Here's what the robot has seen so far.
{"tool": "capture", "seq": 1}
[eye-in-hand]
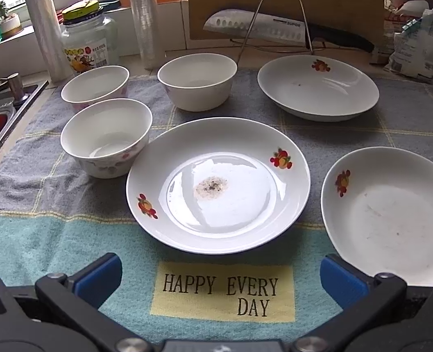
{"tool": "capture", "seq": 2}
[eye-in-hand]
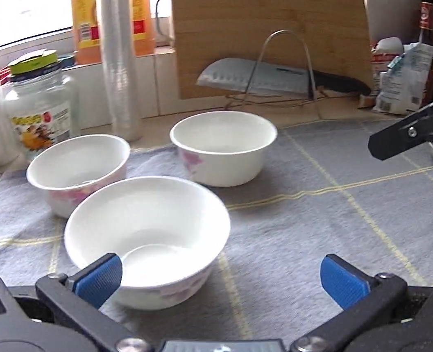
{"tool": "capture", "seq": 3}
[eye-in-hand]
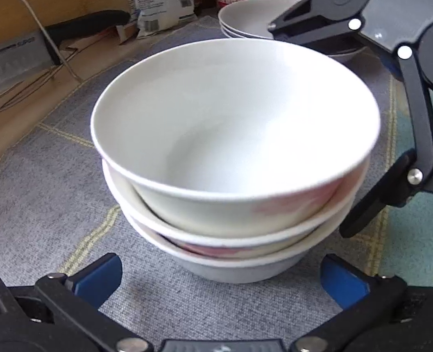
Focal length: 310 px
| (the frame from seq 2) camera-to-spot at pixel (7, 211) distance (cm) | 28.9 |
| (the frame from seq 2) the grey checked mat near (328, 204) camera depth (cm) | 29.7 |
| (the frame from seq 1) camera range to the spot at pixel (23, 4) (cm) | 59.2 |
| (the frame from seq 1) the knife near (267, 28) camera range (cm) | 46.1 |
